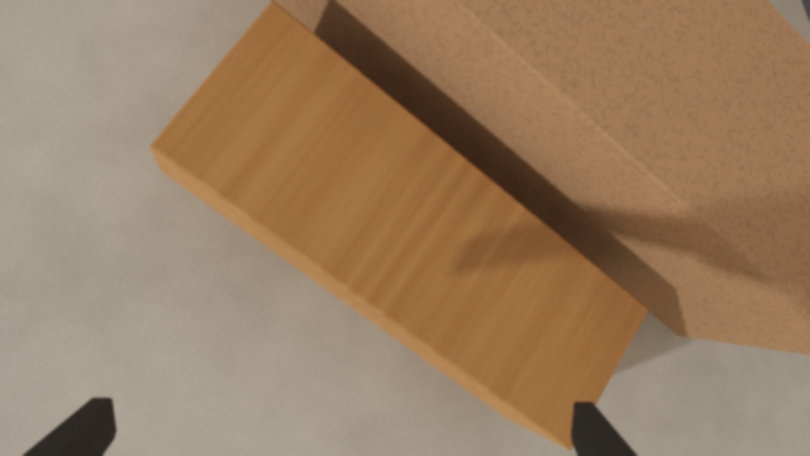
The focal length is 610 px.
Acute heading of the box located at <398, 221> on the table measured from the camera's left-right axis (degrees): 35
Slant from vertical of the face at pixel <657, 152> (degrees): 90
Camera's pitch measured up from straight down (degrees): 18
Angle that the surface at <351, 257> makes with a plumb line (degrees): 90
